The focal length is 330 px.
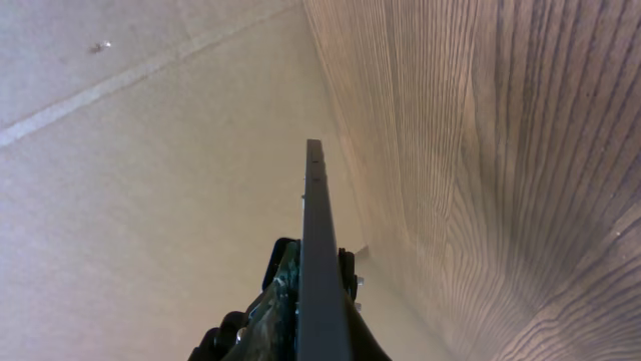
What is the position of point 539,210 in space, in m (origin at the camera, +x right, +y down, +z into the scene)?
(0.173, 0.024, 0.251)

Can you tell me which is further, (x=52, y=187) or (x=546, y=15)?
(x=52, y=187)

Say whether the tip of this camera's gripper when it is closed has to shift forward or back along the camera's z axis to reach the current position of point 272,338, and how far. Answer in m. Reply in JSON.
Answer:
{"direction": "back", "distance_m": 0.032}

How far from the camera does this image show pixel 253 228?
0.622m

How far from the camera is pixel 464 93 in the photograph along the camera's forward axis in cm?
25.1

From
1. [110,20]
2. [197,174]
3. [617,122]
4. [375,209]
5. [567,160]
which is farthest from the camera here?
[375,209]

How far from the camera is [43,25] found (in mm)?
298

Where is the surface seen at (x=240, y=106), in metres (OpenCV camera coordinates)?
(-0.106, -0.101, 0.451)

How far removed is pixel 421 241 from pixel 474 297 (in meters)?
0.106

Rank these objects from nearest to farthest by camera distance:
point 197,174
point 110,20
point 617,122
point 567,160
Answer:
point 617,122 → point 567,160 → point 110,20 → point 197,174

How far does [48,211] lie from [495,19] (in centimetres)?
51.0

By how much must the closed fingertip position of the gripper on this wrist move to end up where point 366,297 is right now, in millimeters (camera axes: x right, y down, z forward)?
(136, 293, 810)

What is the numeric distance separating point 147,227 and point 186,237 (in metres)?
0.070

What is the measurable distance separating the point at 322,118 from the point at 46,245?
42.8 centimetres

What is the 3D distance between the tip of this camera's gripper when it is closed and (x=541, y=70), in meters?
0.188

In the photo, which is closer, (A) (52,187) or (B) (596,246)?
(B) (596,246)

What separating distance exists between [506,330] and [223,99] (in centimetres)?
48.0

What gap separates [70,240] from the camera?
1.452 ft

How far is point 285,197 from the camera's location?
61.4 centimetres

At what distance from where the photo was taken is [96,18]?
0.314 m

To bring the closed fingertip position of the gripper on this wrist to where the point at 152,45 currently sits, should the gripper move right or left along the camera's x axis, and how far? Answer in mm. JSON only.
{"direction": "left", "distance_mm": 180}

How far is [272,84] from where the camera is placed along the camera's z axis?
454 mm

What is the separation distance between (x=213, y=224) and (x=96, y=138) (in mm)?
235

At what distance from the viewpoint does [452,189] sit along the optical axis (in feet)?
1.130

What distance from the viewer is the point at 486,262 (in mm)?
368

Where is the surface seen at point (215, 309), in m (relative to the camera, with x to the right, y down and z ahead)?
(-0.229, 0.292, 0.729)

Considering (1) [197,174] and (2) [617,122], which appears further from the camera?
(1) [197,174]
